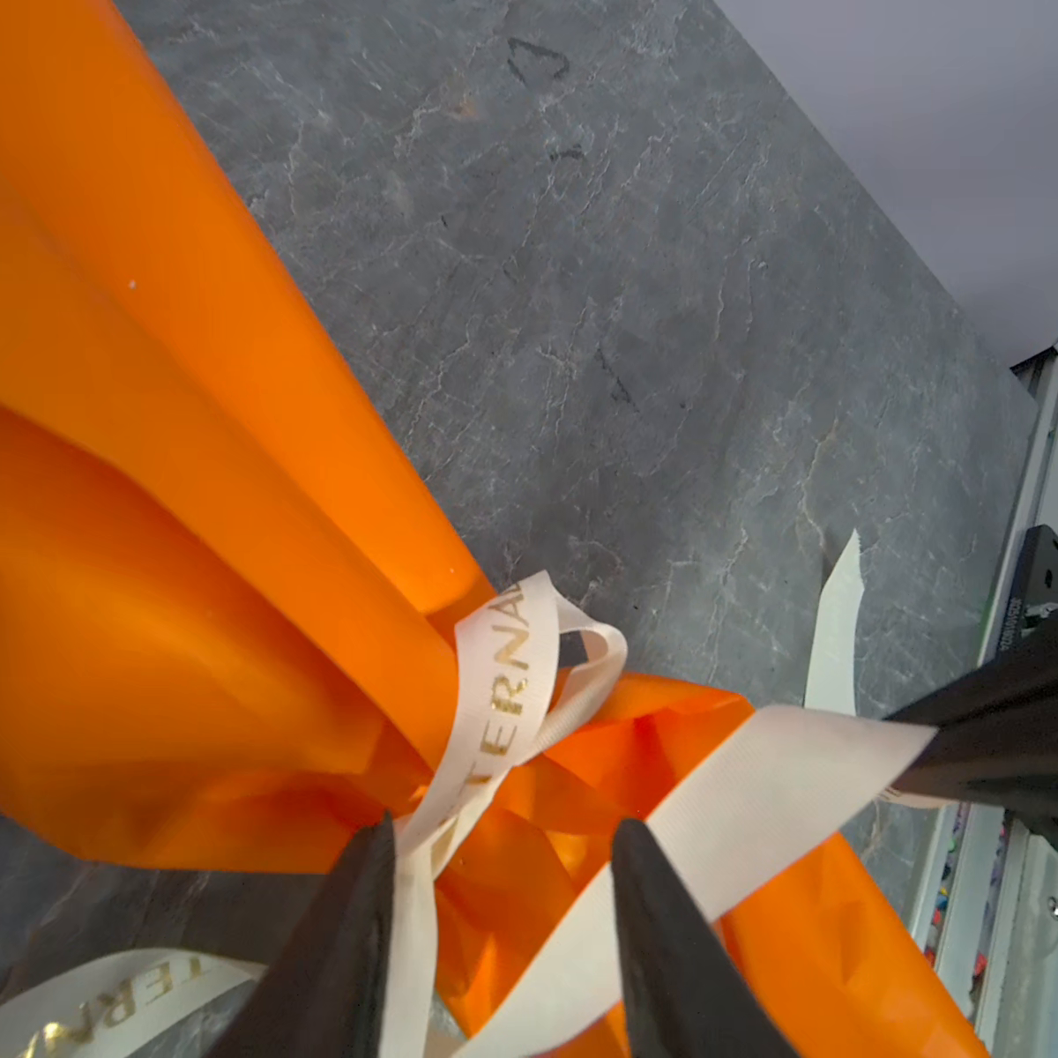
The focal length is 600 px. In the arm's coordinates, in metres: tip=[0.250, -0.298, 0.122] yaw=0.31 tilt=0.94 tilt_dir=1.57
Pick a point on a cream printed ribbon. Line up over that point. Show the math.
Cream printed ribbon: at (793, 773)
Spot straight below the gripper: (417, 850)
Gap right in the picture ≈ 0.074 m
Gap up in the picture ≈ 0.013 m
Picture right, in the arm's axes = (cos(yaw), sin(yaw)) = (cos(0.31), sin(0.31)) = (0.952, 0.305)
Picture up, in the arm's axes = (-sin(yaw), cos(yaw)) = (-0.305, 0.952)
Move = gap right · picture right + gap up · picture up = 0.074 · (0.952, 0.305) + 0.013 · (-0.305, 0.952) = (0.066, 0.035) m
Target = tip + move = (0.250, -0.298) + (0.066, 0.035) = (0.316, -0.263) m
Distance to move = √(0.066² + 0.035²) = 0.075 m
Already lined up (within 0.02 m)? 0.075 ≥ 0.02, so no
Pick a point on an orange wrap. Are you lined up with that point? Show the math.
Orange wrap: at (112, 582)
Spot straight below the gripper: (417, 850)
Gap right in the picture ≈ -0.063 m
Gap up in the picture ≈ 0.042 m
Picture right, in the arm's axes = (cos(yaw), sin(yaw)) = (cos(0.31), sin(0.31)) = (0.952, 0.305)
Picture up, in the arm's axes = (-sin(yaw), cos(yaw)) = (-0.305, 0.952)
Move = gap right · picture right + gap up · picture up = -0.063 · (0.952, 0.305) + 0.042 · (-0.305, 0.952) = (-0.073, 0.021) m
Target = tip + move = (0.250, -0.298) + (-0.073, 0.021) = (0.177, -0.277) m
Distance to move = √((-0.073)² + 0.021²) = 0.076 m
Lined up (within 0.02 m)? 0.076 ≥ 0.02, so no
